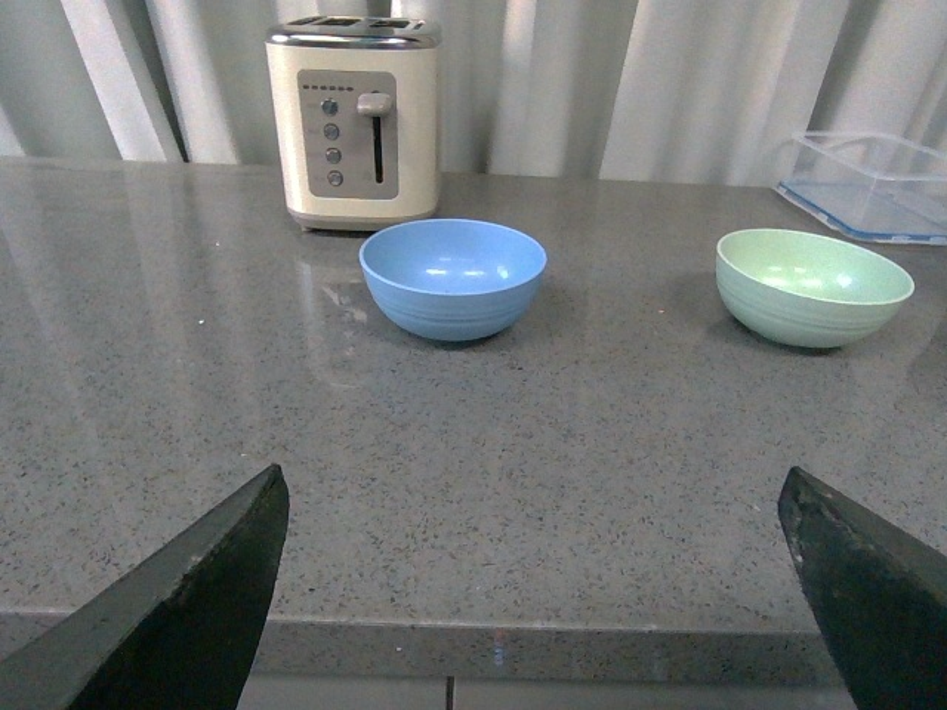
Operator: In this picture, the blue bowl @ (452, 280) is left of the gripper or right?
A: left B: right
Robot: A
Operator: Question for the scene: gripper goes 27 cm ahead in its facing direction — is the blue bowl @ (452, 280) still beyond it?
A: No B: Yes
Robot: B
